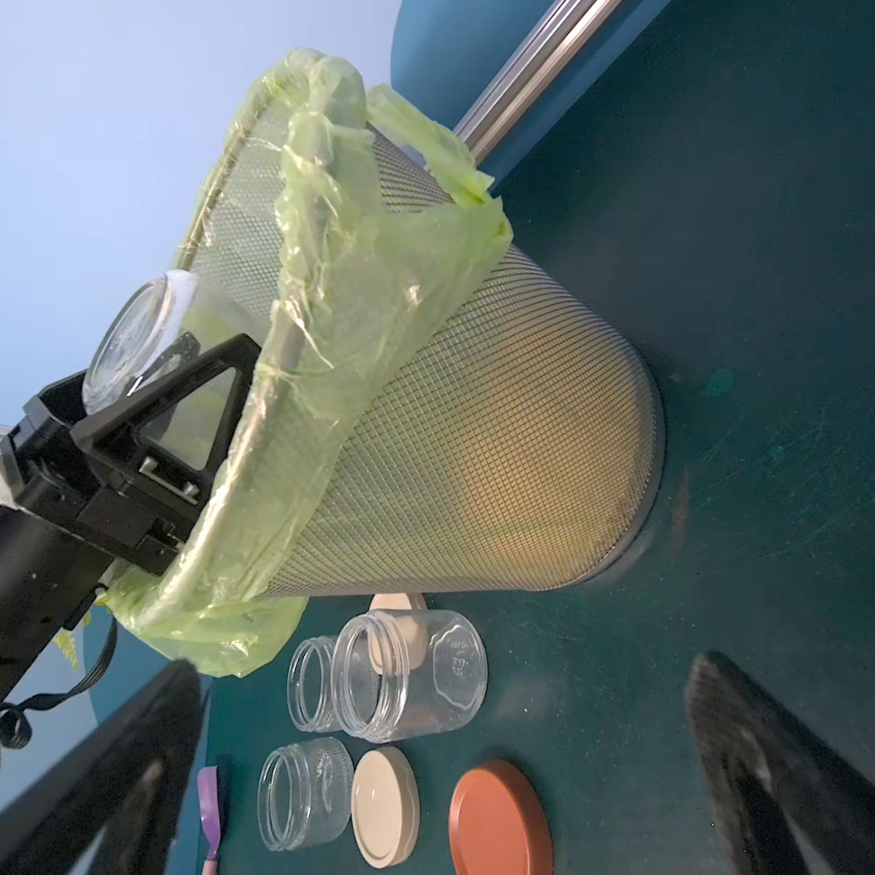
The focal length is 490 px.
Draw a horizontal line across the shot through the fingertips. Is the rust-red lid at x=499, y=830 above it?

no

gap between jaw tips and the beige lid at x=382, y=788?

~17.3 in

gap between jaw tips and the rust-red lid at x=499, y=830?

~13.2 in

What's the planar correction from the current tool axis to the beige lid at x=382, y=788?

left by 1.7 in, down by 15.5 in

